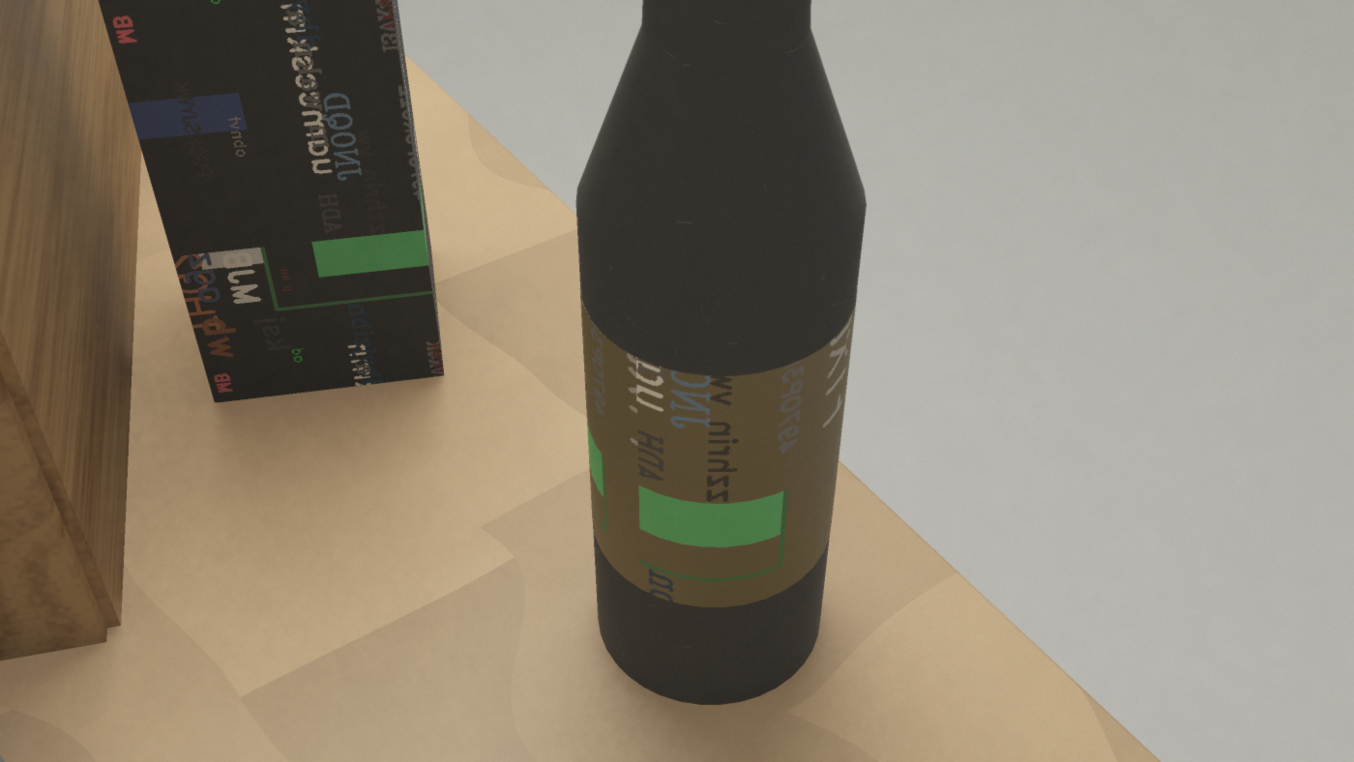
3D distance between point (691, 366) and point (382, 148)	14.9 cm
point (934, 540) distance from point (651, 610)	96.8 cm
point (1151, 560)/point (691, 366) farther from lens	Point (1151, 560)
